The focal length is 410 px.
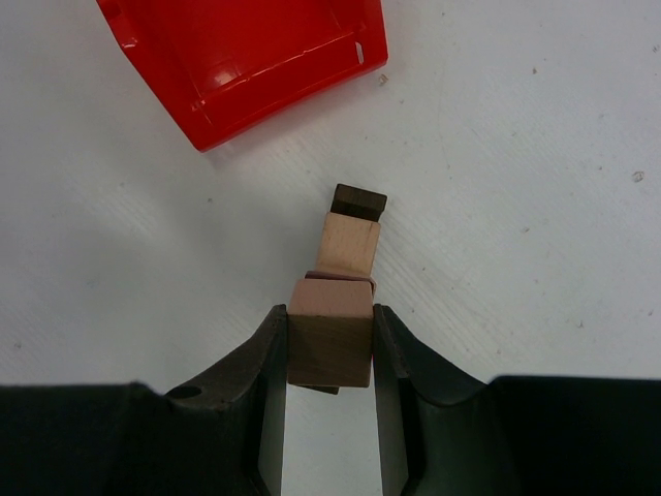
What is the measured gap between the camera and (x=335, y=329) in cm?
12.9

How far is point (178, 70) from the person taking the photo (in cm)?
20.8

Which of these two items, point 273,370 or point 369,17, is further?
point 369,17

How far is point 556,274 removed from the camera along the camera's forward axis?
0.253 meters

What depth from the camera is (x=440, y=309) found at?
0.833 feet

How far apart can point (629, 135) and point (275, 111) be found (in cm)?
21.5

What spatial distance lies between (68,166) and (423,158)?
0.209 meters

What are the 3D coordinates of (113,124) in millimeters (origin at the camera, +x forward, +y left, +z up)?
(234, 132, 76)

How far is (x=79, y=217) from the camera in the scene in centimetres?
23.8

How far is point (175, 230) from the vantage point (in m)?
0.241

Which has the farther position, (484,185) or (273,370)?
(484,185)

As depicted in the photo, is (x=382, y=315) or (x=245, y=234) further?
(x=245, y=234)

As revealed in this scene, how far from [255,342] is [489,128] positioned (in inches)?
8.05

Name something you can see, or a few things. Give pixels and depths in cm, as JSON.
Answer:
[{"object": "light tan cube", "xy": [331, 333], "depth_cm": 13.0}]

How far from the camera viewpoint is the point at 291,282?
0.809ft

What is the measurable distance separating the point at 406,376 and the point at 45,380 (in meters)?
0.259

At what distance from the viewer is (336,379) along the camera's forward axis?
13.6 cm

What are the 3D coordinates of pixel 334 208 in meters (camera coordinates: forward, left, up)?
(0.234, 0.003, 0.027)
